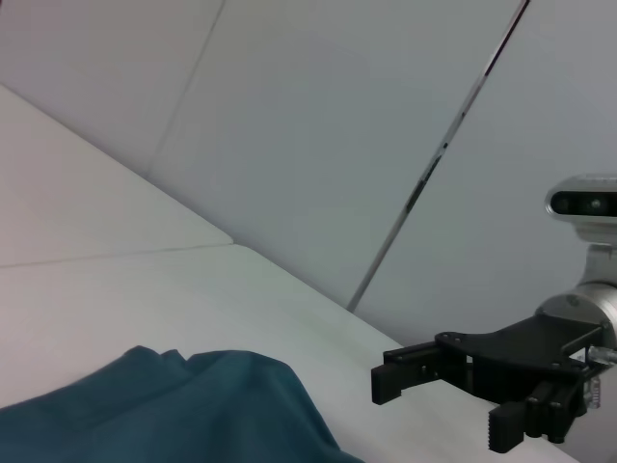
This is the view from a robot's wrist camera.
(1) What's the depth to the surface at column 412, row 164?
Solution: ~78.8 cm
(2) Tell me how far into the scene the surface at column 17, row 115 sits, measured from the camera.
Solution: ~88.8 cm
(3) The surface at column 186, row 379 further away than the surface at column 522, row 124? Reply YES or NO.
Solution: NO
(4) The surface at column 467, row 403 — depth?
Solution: ~69.6 cm
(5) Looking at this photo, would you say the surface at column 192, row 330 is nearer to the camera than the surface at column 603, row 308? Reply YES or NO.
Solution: NO
